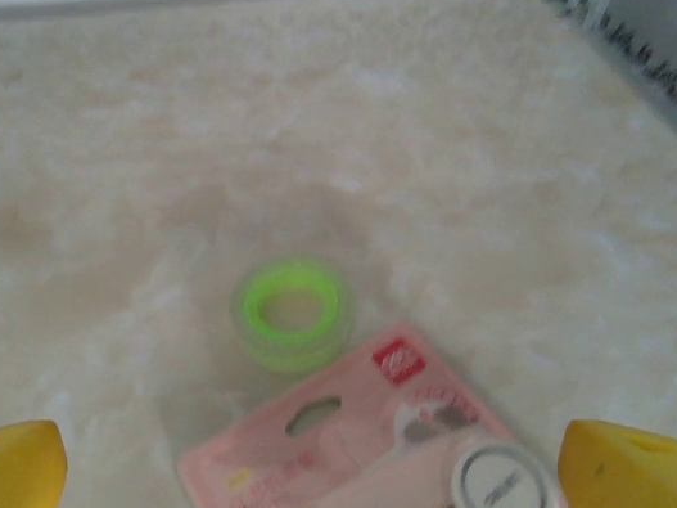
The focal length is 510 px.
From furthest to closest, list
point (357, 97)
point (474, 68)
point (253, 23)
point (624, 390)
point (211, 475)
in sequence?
point (253, 23), point (474, 68), point (357, 97), point (624, 390), point (211, 475)

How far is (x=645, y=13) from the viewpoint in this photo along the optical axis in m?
0.388

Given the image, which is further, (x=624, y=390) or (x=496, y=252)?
(x=496, y=252)

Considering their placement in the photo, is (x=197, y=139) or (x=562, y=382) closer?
(x=562, y=382)

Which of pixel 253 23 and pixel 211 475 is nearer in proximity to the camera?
pixel 211 475

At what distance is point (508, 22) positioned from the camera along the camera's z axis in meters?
0.363

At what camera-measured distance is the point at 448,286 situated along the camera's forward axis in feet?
0.691

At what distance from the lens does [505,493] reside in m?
0.132

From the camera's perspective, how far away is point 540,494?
13.3 cm

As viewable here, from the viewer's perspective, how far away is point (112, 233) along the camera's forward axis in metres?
0.225

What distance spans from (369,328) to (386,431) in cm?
4.1

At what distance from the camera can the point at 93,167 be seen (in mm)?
254

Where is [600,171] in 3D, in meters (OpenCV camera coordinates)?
(0.132, -0.041, 0.260)

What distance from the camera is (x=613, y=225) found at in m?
0.236

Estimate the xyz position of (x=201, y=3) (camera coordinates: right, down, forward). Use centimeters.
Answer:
(-10.5, -19.2, 38.0)

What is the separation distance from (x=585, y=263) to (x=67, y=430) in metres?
0.213

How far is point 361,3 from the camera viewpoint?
38.1cm

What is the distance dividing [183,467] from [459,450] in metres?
0.087

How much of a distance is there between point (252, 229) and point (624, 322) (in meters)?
0.158

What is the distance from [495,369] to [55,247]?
0.191 meters

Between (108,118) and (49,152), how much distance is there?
3.8 cm

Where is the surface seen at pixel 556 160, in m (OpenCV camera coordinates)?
(0.112, -0.048, 0.266)

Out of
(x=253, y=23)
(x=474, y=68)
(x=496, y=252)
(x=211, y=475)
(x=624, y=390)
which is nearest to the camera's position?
(x=211, y=475)
